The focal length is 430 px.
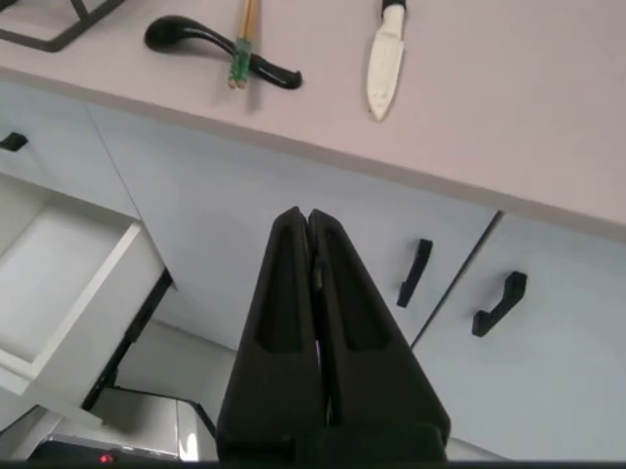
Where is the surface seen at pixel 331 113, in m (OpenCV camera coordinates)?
(0.013, -0.087, 0.310)

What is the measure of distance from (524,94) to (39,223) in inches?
29.62

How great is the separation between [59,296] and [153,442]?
11.18 inches

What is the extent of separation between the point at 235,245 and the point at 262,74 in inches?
8.15

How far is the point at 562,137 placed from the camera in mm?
304

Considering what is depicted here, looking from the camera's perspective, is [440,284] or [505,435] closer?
[440,284]

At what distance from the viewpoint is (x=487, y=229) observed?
32.5 centimetres

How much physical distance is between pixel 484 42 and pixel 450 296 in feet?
0.729

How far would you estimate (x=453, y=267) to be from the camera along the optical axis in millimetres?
365

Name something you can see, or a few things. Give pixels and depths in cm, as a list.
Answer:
- spoon (224, 43): 33.3 cm

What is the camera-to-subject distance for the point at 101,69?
343mm

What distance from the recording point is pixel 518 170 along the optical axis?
285 mm

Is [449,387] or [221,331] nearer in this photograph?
[449,387]

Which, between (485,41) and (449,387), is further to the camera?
(449,387)

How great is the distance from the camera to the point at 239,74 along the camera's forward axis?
298 mm

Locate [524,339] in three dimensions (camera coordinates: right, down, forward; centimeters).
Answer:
(19.7, 9.8, 41.3)

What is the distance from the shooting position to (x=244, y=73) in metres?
0.301

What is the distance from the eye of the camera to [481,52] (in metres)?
0.361
